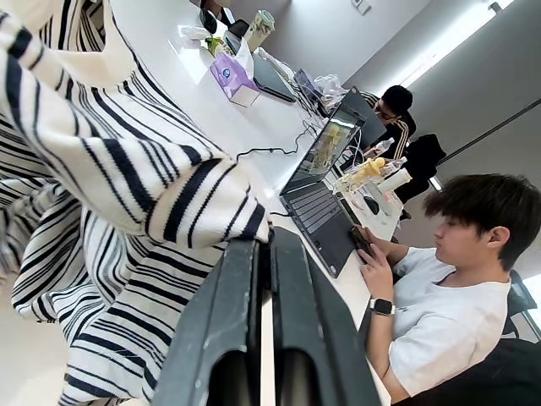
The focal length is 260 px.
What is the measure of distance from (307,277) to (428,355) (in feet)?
2.189

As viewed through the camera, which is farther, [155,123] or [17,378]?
[17,378]

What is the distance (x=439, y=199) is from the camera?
68.7 cm

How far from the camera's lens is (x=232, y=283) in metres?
0.066

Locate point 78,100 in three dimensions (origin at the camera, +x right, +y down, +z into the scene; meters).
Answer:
(-0.076, -0.047, 0.102)

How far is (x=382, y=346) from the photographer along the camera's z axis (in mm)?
597

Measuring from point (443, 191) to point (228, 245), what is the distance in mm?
777

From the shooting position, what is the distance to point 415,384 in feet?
1.844

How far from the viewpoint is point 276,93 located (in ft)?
3.400

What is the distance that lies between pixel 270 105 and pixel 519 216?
2.575ft

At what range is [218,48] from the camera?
0.802 meters

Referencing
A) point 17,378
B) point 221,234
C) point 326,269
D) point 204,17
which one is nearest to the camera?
point 221,234

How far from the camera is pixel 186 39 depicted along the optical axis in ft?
2.389

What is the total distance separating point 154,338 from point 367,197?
1.206 metres

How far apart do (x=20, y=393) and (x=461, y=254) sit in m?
0.829

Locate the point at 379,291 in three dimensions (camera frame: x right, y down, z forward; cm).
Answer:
(31.2, 20.7, 72.2)

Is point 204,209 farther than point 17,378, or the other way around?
point 17,378

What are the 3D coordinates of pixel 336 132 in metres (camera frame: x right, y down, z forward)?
(0.186, -0.233, 0.700)

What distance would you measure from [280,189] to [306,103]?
0.870 meters

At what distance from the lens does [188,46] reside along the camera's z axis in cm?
71.1

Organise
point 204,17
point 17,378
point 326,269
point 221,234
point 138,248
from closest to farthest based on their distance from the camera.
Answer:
1. point 221,234
2. point 138,248
3. point 17,378
4. point 326,269
5. point 204,17

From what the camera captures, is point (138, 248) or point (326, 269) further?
point (326, 269)

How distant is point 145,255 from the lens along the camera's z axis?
0.113m
